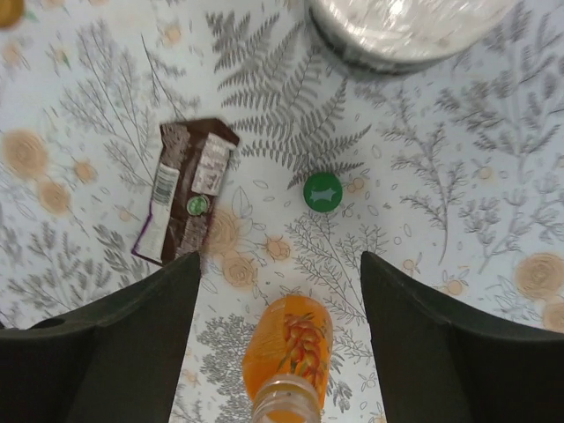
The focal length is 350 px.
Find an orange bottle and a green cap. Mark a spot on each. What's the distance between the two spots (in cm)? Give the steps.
Orange bottle: at (286, 359), depth ~ 21.9 cm
Green cap: at (322, 189), depth ~ 25.9 cm
Gap in the image plane ~ 11.4 cm
Depth gap = 25.9 - 21.9 = 4.0 cm
Distance = sqrt(gap in the image plane**2 + depth gap**2) = sqrt(11.4**2 + 4.0**2) = 12.1 cm
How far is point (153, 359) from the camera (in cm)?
9.7
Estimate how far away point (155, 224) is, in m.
0.273
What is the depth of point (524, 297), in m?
0.276
